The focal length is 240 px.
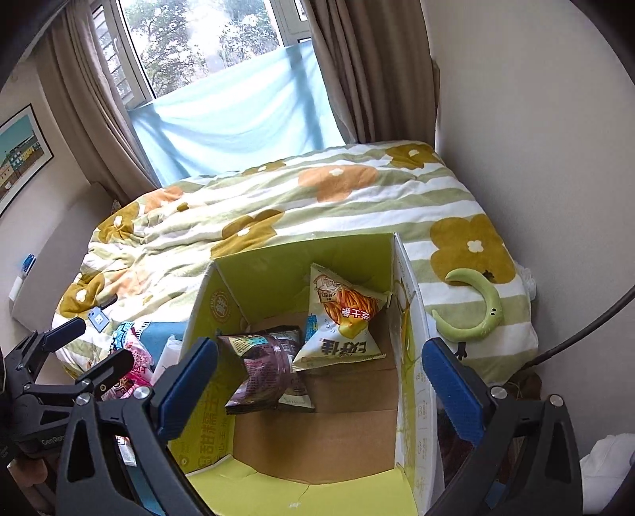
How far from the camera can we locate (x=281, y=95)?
107.4 centimetres

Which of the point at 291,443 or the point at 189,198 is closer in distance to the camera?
the point at 291,443

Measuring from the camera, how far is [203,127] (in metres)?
1.151

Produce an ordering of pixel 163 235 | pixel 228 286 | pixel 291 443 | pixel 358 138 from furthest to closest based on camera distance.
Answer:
pixel 358 138 > pixel 163 235 > pixel 228 286 > pixel 291 443

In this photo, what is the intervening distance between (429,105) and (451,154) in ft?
1.072

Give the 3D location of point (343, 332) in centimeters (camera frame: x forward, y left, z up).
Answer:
(26.2, -2.9, -6.8)

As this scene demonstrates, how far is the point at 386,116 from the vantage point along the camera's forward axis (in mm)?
1083

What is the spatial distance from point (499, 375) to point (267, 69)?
5.195ft

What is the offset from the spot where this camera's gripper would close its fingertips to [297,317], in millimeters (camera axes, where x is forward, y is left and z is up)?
(243, 31, -35)

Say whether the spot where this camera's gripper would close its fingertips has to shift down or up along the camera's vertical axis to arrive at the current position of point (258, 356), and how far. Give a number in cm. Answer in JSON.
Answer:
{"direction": "down", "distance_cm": 6.3}

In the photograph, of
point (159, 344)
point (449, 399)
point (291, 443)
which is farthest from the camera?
point (159, 344)

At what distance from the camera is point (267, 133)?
1.238 m

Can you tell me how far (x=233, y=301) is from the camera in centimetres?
34.5

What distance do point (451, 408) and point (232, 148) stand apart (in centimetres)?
154.2

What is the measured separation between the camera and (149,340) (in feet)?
1.338

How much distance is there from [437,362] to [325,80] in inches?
50.64

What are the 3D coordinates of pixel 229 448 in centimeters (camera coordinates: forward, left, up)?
(24.7, 11.9, -23.9)

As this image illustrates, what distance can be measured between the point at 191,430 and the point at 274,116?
142.6cm

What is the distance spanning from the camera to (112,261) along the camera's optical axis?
87.0 cm

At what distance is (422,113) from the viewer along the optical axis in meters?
1.073

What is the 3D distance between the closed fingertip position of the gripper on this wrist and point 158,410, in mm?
89

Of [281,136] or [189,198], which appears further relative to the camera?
[281,136]

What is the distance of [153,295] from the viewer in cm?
75.2

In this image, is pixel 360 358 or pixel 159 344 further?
pixel 159 344

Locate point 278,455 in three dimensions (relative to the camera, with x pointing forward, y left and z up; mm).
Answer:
(241, 50, -234)

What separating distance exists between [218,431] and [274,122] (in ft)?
4.659

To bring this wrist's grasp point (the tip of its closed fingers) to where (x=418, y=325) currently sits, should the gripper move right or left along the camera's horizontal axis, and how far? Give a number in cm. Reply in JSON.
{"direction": "right", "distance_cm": 9.1}
